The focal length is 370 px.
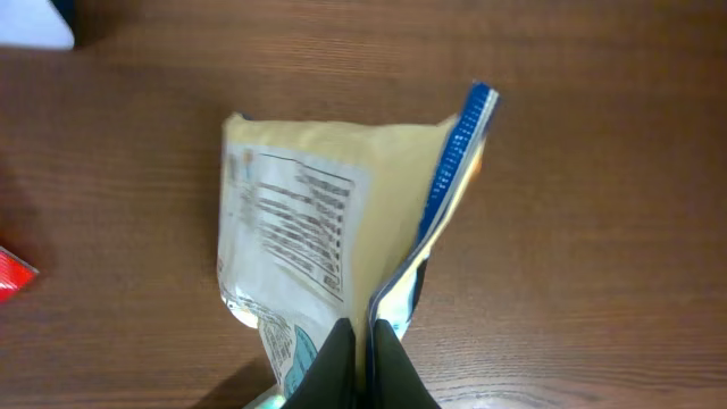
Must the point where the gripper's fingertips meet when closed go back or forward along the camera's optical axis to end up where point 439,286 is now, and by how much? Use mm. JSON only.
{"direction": "forward", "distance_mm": 202}

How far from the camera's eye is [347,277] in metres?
0.113

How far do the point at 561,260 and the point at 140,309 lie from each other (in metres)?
0.337

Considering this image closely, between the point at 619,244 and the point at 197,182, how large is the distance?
1.206 ft

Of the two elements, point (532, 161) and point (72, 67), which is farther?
point (532, 161)

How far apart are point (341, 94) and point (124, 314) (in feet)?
0.752

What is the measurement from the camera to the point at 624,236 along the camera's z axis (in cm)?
33.6

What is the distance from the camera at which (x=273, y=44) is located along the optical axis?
0.990ft

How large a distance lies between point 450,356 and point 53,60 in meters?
0.374

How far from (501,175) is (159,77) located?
29.0 cm

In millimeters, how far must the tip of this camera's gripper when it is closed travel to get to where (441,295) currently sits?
215

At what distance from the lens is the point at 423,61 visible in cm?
32.4

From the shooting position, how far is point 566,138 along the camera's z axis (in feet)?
1.115

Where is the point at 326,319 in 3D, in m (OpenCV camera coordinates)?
(-0.011, 0.039, 0.124)

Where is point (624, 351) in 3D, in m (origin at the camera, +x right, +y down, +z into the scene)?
(0.230, 0.130, 0.318)

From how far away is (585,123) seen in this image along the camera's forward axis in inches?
13.63

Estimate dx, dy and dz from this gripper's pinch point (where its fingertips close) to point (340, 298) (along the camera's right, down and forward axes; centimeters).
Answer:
(-0.6, -0.5, 2.2)

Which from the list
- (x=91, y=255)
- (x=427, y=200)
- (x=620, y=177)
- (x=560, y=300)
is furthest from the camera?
(x=620, y=177)

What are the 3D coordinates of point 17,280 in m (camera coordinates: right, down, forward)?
(-0.221, 0.050, 0.236)

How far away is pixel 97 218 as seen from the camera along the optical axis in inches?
10.21

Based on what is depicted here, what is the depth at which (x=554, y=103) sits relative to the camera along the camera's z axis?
0.343 metres

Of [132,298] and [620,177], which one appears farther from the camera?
[620,177]

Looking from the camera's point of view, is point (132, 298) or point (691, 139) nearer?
point (132, 298)

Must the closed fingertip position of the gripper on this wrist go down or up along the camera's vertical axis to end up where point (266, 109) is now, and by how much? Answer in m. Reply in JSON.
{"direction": "up", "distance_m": 0.109}

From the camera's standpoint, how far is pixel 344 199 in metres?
0.112

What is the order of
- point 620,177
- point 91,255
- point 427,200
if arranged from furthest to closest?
point 620,177, point 91,255, point 427,200

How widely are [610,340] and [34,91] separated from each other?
19.61 inches
